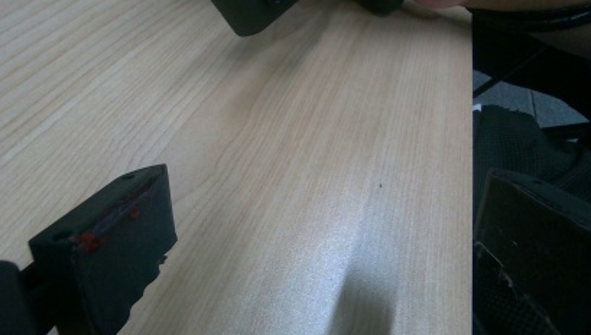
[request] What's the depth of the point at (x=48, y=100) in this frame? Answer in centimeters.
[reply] 12.7 cm
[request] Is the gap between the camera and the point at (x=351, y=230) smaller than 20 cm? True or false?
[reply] True
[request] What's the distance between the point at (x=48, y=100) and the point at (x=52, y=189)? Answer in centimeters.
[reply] 4.4 cm
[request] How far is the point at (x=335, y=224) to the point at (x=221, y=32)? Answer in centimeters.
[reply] 12.7 cm
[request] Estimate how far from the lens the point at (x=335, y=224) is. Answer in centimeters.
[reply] 12.8 cm
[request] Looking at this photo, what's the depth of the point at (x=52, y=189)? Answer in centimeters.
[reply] 10.8 cm
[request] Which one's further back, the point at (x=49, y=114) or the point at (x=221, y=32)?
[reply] The point at (x=221, y=32)
